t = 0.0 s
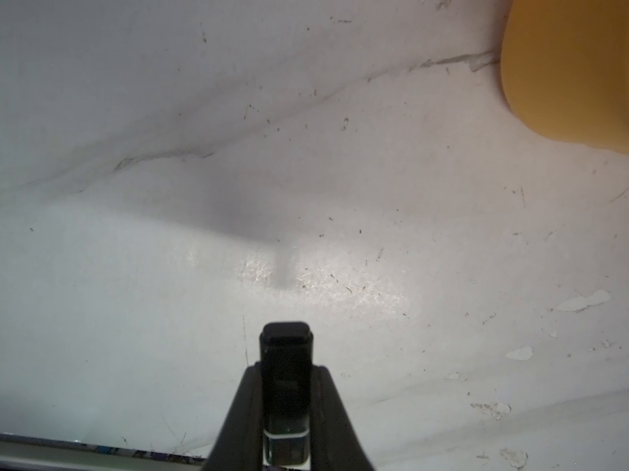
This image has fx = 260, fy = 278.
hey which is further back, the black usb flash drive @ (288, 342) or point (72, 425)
point (72, 425)
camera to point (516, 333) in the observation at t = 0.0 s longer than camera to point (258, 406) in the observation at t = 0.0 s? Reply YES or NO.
YES
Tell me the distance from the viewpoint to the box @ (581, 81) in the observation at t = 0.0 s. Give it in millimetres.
90 millimeters
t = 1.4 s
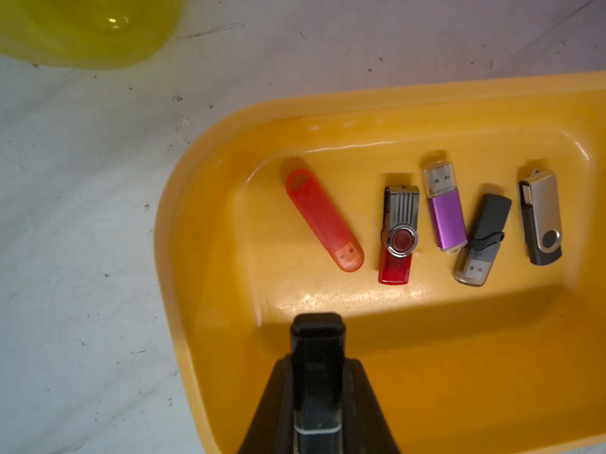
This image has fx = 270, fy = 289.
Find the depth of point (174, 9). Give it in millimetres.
131 millimeters
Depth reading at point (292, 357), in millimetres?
86 millimeters
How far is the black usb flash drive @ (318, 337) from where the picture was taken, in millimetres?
84 millimeters
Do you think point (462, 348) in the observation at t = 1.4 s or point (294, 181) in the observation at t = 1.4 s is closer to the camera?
point (294, 181) in the observation at t = 1.4 s
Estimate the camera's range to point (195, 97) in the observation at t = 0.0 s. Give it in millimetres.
118 millimeters
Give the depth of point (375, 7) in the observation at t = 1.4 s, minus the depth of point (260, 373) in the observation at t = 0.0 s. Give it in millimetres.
48 millimeters
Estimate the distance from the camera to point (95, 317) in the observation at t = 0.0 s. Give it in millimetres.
146 millimeters
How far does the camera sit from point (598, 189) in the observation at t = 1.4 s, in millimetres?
155 millimeters
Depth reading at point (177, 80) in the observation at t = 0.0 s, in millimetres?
116 millimeters
